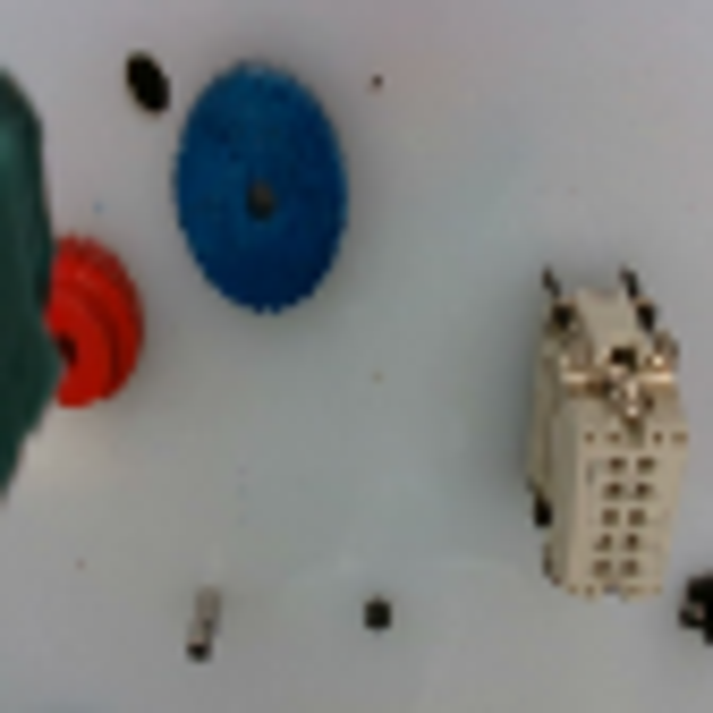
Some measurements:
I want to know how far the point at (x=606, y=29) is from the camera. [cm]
22.5cm.
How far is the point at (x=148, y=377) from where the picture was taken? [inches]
11.6in.
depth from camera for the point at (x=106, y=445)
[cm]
31.0cm.
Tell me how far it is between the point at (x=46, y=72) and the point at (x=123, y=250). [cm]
9.0cm.
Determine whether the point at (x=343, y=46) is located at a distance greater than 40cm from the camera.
No.
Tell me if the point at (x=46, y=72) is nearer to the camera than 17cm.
No.
